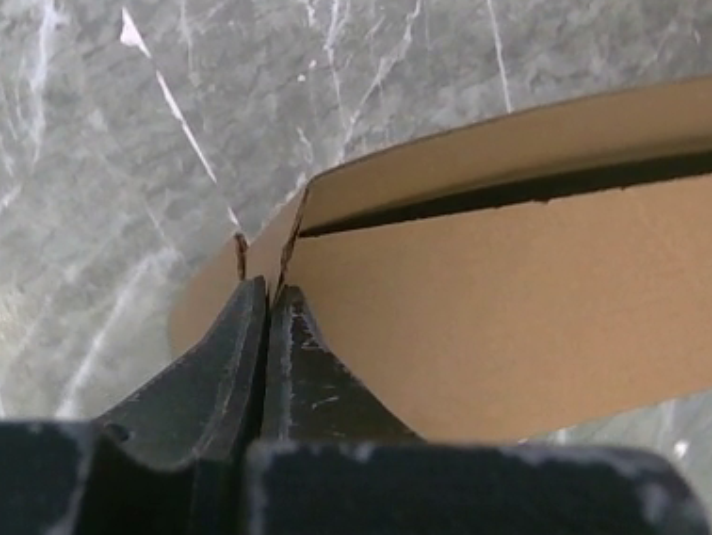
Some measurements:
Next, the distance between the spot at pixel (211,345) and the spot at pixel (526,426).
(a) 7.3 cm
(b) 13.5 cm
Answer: b
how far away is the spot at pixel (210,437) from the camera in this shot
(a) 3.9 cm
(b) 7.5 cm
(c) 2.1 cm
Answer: b
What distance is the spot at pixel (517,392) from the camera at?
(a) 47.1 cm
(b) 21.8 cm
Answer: b
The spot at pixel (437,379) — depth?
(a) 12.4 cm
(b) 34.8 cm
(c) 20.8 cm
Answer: c
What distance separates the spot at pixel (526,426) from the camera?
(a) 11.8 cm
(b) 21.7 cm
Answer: b
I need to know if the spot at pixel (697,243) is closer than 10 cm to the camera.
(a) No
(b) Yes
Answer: a
